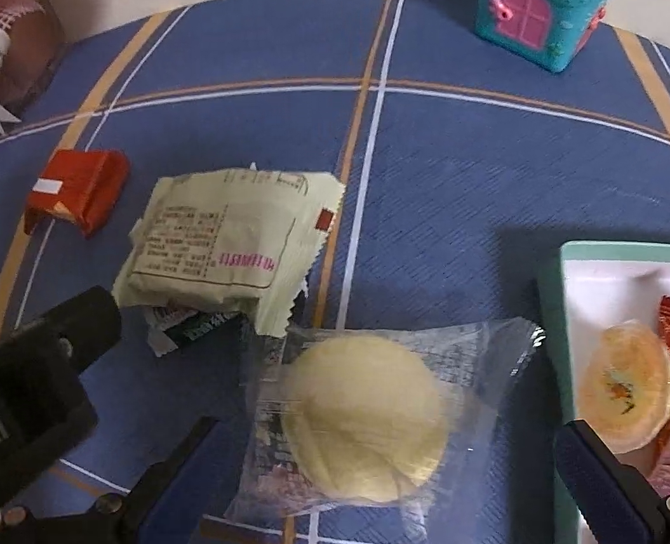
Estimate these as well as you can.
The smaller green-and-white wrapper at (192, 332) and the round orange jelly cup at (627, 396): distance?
17.3 centimetres

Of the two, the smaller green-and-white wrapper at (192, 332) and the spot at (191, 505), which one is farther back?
the smaller green-and-white wrapper at (192, 332)

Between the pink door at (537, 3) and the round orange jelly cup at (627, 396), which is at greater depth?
the pink door

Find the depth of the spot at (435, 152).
18.4 centimetres

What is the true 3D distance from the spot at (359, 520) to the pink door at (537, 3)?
28.6 centimetres

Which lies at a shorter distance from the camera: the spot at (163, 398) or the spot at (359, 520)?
the spot at (359, 520)

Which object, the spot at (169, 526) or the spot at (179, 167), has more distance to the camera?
the spot at (179, 167)

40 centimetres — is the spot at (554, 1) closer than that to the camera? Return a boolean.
true

